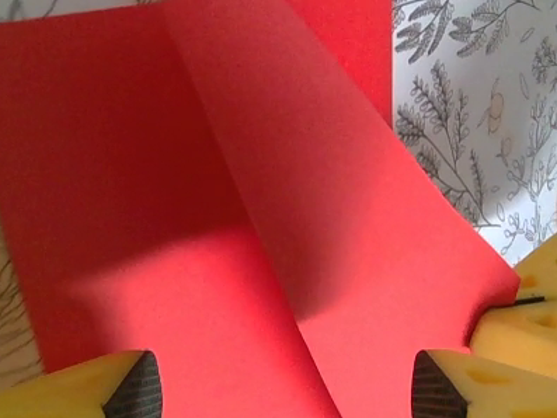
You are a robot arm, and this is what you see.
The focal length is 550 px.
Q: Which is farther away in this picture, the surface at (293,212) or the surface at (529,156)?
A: The surface at (529,156)
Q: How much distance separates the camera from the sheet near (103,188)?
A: 0.09 m
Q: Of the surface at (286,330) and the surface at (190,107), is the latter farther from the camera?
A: No
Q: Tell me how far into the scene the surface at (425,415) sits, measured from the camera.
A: 0.09 m
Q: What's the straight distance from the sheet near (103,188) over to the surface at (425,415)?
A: 0.06 m
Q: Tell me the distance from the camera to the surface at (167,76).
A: 0.09 m
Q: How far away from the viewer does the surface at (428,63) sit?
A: 0.15 m
